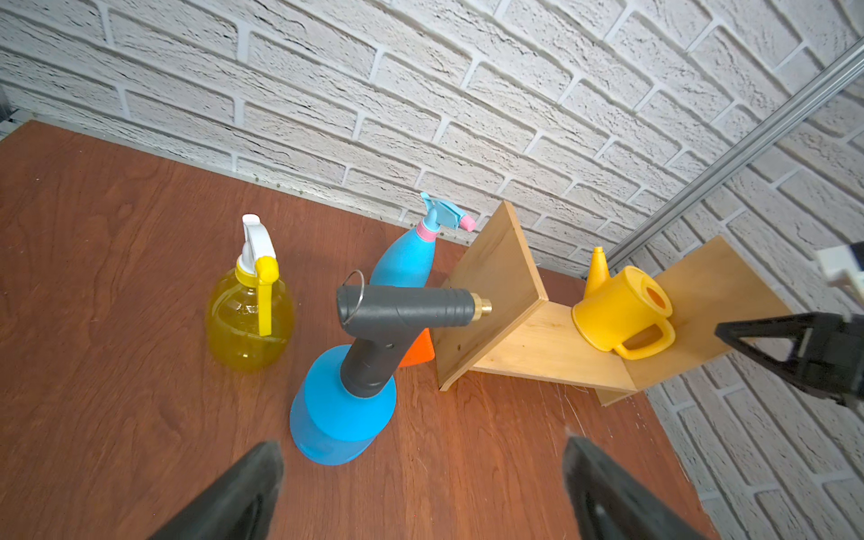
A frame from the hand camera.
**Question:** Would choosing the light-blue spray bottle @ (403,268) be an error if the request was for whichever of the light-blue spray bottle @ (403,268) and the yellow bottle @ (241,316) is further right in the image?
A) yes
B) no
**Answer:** B) no

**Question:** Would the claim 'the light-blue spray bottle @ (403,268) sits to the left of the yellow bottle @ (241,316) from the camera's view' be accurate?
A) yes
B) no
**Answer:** B) no

